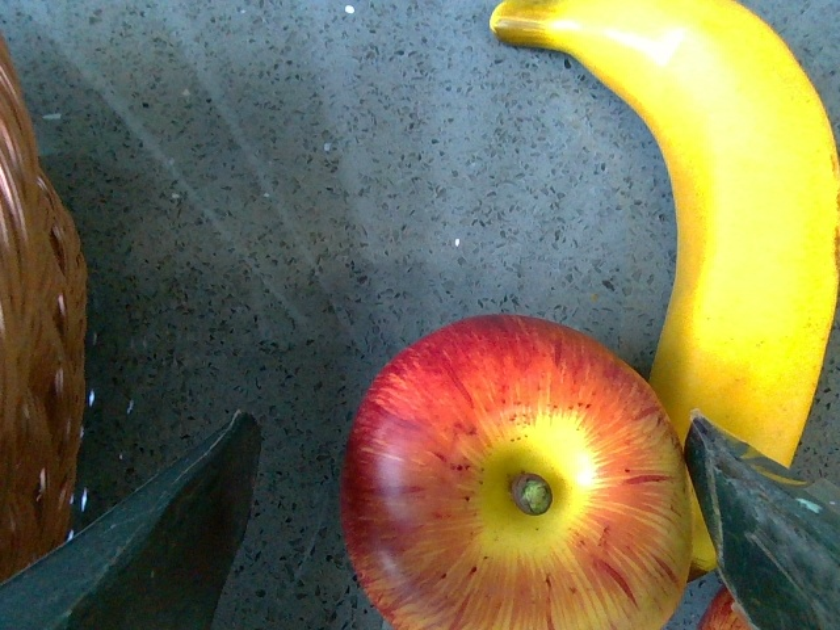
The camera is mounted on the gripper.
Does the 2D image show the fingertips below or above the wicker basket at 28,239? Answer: Below
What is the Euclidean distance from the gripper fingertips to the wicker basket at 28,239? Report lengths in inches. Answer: Roughly 4 inches
